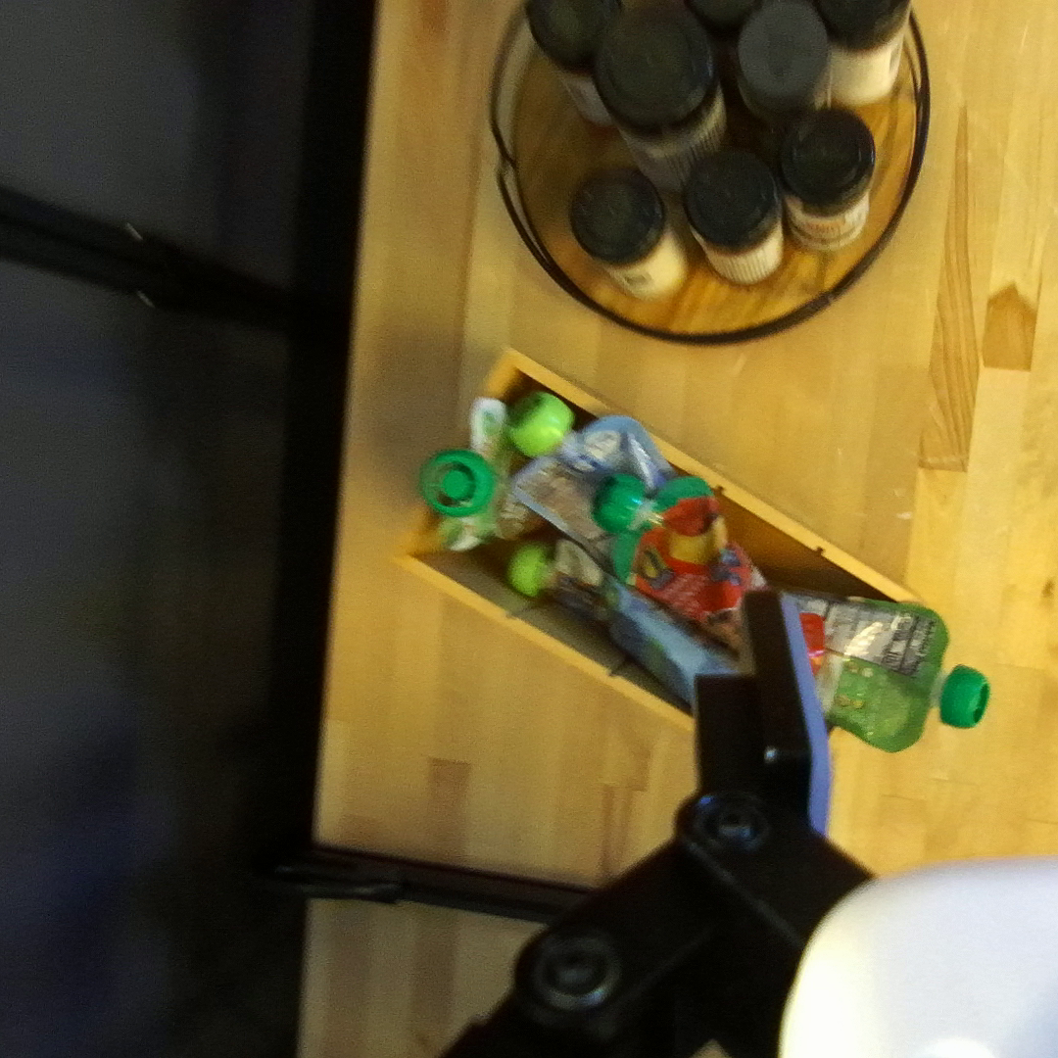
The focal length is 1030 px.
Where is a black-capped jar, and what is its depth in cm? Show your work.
Position in the image: (658, 74)
Endpoints: (614, 120), (716, 65)
Apparent size = √((716 − 614)² + (120 − 65)²) = 116 px
Real size ≈ 5.1 cm
Distance from the camera = focal length × real size ÷ apparent size = 1030 × 5.1 ÷ 116 = 45.3 cm
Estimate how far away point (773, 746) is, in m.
0.111
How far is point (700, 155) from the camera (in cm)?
50.8
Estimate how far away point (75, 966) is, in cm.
66.7
